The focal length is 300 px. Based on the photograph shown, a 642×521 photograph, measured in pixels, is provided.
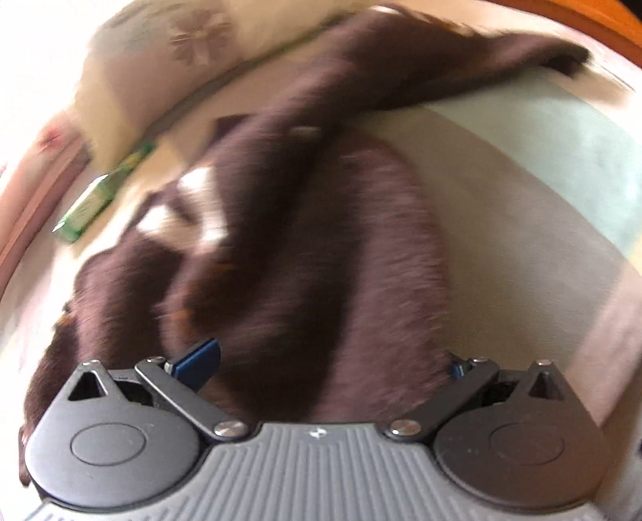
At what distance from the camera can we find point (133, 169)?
410 mm

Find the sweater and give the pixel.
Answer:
(305, 249)

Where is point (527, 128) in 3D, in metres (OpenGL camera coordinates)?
(0.186, 0.119, -0.191)

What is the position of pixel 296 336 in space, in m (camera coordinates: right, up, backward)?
(-0.010, -0.042, -0.180)

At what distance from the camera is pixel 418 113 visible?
0.797 ft

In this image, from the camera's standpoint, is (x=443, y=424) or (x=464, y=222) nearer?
(x=443, y=424)

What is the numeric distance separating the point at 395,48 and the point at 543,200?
0.176 metres

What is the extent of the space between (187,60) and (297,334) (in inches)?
18.12

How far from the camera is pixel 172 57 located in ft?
1.175

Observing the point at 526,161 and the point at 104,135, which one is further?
the point at 104,135

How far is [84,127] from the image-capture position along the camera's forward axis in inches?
14.86

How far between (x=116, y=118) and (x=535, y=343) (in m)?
0.608

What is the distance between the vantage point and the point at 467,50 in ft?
0.705

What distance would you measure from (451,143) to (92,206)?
1.664ft

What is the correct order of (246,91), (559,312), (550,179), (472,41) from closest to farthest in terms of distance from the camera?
(559,312), (550,179), (472,41), (246,91)

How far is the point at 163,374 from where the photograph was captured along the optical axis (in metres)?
0.083

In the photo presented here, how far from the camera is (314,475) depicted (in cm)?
4.7

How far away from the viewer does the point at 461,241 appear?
0.607 ft
